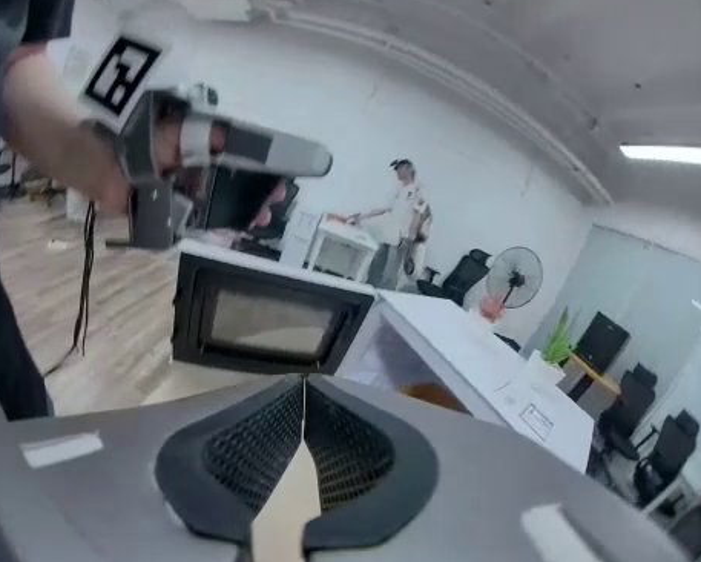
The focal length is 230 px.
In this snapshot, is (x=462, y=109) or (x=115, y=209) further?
(x=462, y=109)

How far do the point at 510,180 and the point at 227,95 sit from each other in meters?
4.002

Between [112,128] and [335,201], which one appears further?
[335,201]

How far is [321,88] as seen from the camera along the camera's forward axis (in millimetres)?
2372

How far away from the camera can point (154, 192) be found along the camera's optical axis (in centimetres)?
12.5

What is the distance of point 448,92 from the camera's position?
2.414 m

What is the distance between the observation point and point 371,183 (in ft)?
9.247

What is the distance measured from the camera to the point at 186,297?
0.319 m

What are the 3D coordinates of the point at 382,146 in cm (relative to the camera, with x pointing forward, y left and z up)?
(266.3, -44.4, 166.3)

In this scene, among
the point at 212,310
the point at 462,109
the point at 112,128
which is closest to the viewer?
the point at 112,128

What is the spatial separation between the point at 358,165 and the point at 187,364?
2.893 meters

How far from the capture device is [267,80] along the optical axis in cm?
228.0

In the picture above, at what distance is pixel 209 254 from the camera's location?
311mm

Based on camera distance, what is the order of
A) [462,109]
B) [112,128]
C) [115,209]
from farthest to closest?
[462,109], [115,209], [112,128]

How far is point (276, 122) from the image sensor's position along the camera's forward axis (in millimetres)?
2494

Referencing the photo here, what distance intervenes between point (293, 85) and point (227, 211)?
3297 mm

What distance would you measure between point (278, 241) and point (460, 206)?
2.470 metres

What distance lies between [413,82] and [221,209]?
3.405 metres

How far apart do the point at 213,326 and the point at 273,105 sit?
318.2cm

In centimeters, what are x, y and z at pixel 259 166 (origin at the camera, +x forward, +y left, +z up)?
(13.9, 6.0, 7.9)

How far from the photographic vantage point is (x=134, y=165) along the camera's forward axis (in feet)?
0.329

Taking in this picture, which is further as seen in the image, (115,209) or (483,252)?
(483,252)

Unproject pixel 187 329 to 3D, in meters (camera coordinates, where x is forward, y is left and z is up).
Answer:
(0.344, 0.283, -0.090)
